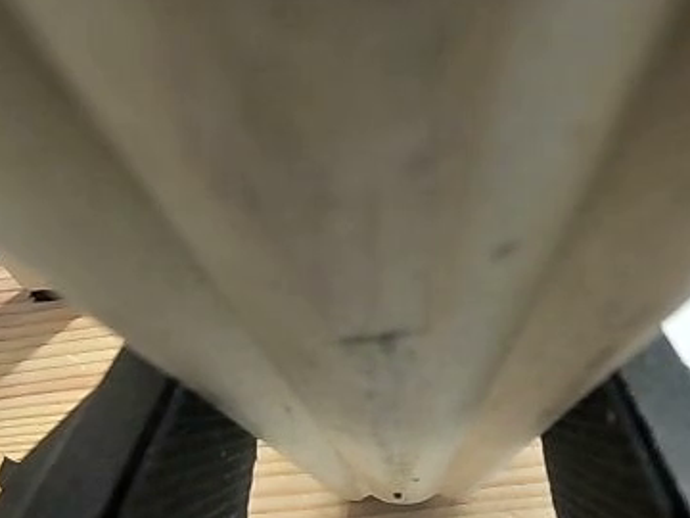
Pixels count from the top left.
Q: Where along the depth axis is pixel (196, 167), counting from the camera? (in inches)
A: About 1.6 inches.
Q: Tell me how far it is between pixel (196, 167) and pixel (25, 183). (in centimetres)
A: That's roughly 1.2 centimetres.
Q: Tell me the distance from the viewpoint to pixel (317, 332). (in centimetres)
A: Estimated at 5.5 centimetres.
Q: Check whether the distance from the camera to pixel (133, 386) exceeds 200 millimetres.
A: No.
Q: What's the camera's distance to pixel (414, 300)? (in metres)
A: It's 0.051 metres away.
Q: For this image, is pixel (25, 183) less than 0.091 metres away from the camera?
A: Yes.
